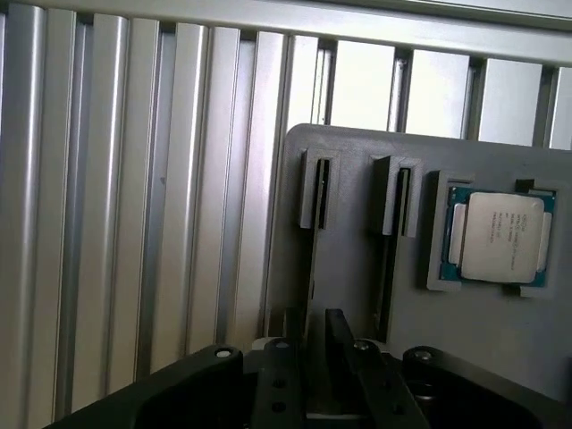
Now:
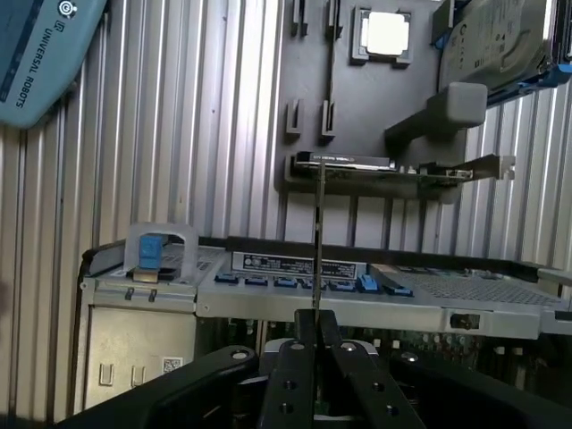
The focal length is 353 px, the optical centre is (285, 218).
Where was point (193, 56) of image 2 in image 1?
[94, 265]
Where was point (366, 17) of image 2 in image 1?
[463, 201]
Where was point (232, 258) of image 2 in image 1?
out of view
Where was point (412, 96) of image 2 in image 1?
[542, 347]
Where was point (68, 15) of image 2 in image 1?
out of view
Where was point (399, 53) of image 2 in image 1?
[529, 279]
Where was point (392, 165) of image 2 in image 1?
out of view
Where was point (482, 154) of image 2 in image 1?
out of view
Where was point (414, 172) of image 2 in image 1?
out of view
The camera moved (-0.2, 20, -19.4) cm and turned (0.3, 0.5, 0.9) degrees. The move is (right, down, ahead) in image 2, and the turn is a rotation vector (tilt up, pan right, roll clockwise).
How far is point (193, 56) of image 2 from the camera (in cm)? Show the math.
Same point in image 1: (94, 265)
Lens distortion: small
Without the rotation = (94, 265) rotated by (-0.3, -0.5, -0.9) degrees = (91, 270)
Shift in y = 270 - 56 = 214 px
Pixels from centre = 270 - 218 = 52 px
Depth = (focal length · move down - pixels from centre · move ahead) / shift = (353 · 20 - 52 · (-19.4)) / 214 = (7060 - (-1008.8)) / 214 = 8068.8 / 214 = 37.7 cm
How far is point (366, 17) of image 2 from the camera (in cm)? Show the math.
Same point in image 1: (463, 201)
Lens distortion: small
Without the rotation = (463, 201) rotated by (-0.3, -0.5, -0.9) degrees = (459, 200)
Shift in y = 200 - 17 = 183 px
Pixels from centre = 200 - 218 = -18 px
Depth = (focal length · move down - pixels from centre · move ahead) / shift = (353 · 20 - (-18) · (-19.4)) / 183 = (7060 - 349.2) / 183 = 6710.8 / 183 = 36.7 cm
